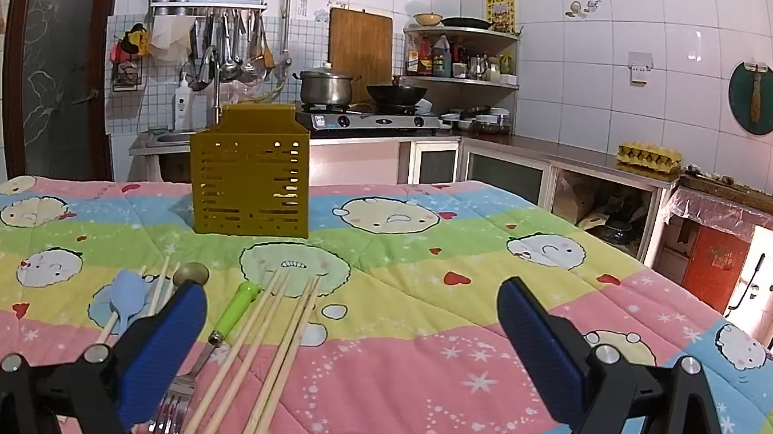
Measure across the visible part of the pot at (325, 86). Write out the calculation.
Physical span: about 23.0 cm
Edges: (301, 83), (351, 85)
Span in the image = sqrt((351 - 301)^2 + (85 - 83)^2) = 50 px
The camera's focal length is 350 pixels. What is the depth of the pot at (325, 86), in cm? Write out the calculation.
Distance from the camera = focal length * physical span / span in the image = 350 * 23.0 / 50 = 161.0 cm
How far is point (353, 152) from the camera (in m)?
1.525
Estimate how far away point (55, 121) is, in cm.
128.4
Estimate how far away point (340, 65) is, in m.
1.941
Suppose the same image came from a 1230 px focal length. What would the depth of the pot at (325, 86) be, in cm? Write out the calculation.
Distance from the camera = focal length * physical span / span in the image = 1230 * 23.0 / 50 = 565.8 cm
